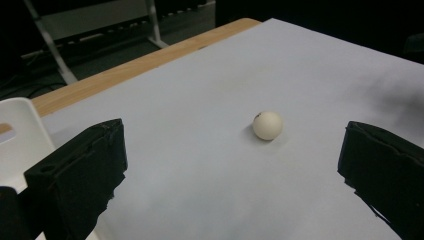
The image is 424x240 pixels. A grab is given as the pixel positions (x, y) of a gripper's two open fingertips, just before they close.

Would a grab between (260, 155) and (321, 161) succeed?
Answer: No

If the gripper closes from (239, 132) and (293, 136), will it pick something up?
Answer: Yes

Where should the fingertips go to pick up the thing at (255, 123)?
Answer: [[238, 131], [294, 132]]

